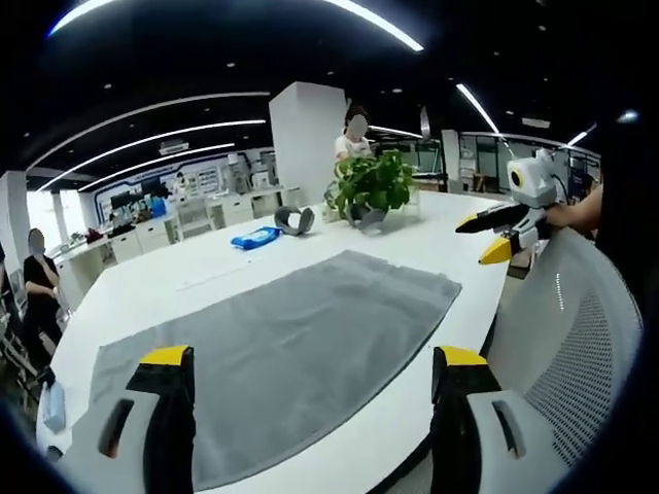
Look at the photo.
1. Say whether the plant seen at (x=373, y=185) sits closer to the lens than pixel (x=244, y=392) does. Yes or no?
No.
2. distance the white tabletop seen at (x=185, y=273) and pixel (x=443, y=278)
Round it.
71 centimeters.
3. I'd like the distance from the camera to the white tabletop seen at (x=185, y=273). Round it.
58 centimeters.
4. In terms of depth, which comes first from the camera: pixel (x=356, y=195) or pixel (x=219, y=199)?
Pixel (x=356, y=195).
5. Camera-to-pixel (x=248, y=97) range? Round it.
330 centimeters.
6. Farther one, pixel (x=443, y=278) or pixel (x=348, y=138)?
Pixel (x=348, y=138).
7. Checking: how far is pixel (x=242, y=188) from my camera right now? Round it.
336 centimeters.
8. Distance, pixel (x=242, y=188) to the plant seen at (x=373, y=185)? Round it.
309 centimeters.
